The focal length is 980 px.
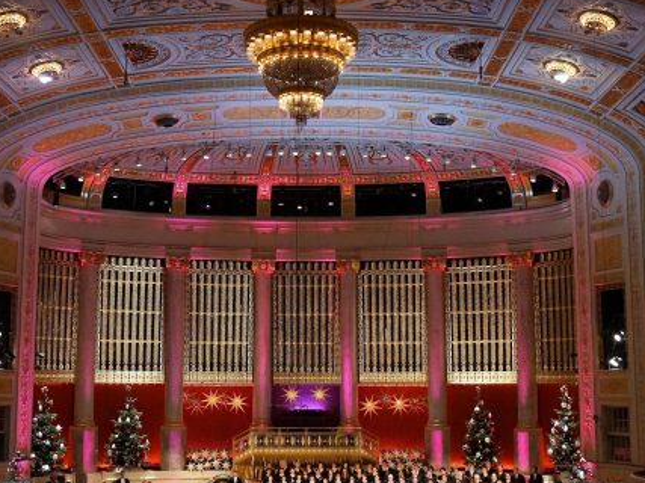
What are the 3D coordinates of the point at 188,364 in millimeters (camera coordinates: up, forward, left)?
(-3932, 31229, 4297)

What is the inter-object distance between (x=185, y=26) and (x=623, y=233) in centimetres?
1272

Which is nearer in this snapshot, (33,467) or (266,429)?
(33,467)

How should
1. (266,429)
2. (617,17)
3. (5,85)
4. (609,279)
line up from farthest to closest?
(266,429) → (609,279) → (5,85) → (617,17)

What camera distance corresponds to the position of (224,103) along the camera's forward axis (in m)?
22.7

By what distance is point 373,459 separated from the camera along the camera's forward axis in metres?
29.8

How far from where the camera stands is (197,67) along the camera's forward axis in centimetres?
2027

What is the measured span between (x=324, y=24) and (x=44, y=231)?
57.3 feet

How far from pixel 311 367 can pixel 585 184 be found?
10.7 meters

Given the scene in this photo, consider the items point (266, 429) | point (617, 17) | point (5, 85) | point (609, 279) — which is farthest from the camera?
point (266, 429)

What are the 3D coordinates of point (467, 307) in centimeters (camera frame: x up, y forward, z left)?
(-210, 3145, -464)

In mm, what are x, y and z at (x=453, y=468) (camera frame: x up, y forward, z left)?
(-6822, 29509, -3941)

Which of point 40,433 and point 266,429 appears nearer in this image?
point 40,433

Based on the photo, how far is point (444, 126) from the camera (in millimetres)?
25082

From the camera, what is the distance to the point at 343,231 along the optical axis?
106 feet

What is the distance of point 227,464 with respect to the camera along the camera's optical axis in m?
29.6

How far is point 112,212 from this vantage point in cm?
3047

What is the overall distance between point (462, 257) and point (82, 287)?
39.5 ft

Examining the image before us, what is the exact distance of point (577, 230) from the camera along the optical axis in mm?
26751

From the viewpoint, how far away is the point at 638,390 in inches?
926

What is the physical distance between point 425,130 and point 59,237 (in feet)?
38.4

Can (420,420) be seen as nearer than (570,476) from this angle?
No

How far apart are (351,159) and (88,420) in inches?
450
